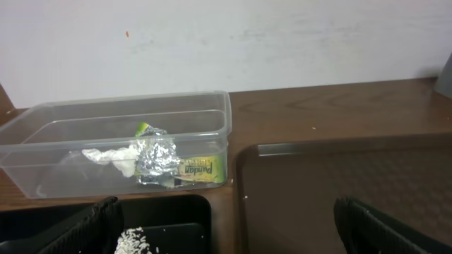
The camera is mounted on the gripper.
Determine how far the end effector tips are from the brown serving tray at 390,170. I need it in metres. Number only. 0.339
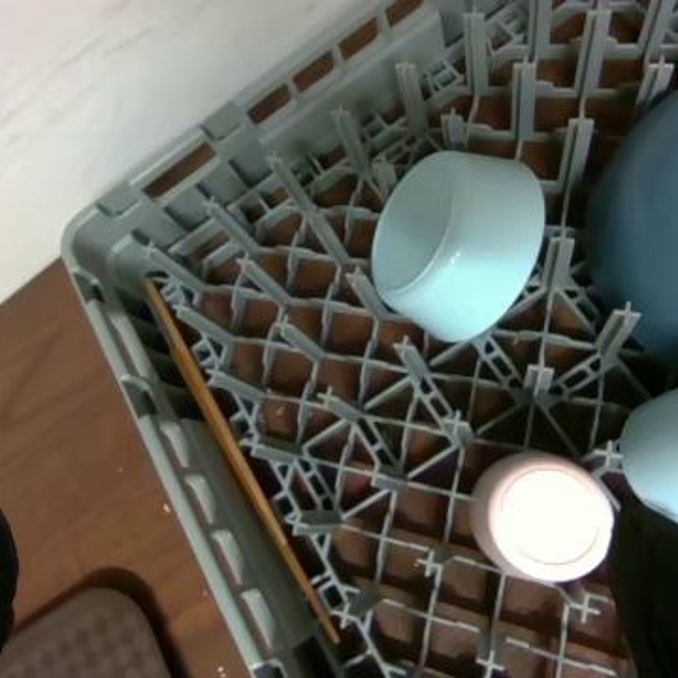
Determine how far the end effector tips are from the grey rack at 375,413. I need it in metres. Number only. 0.335
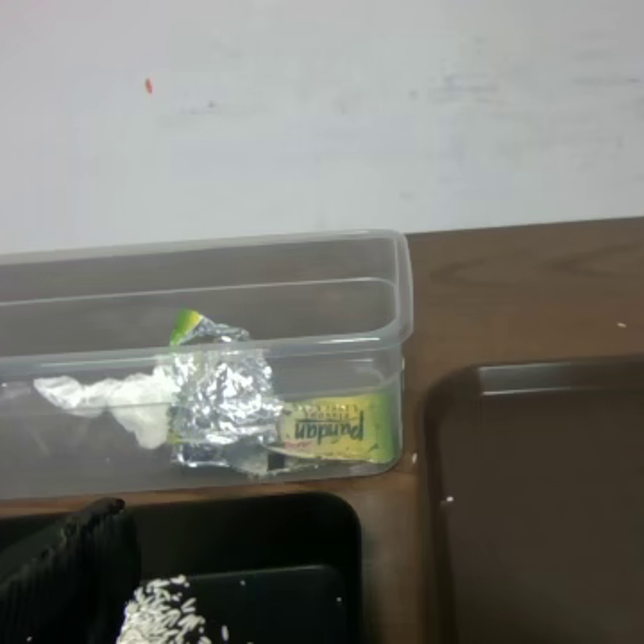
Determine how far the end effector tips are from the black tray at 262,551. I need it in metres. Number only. 0.207
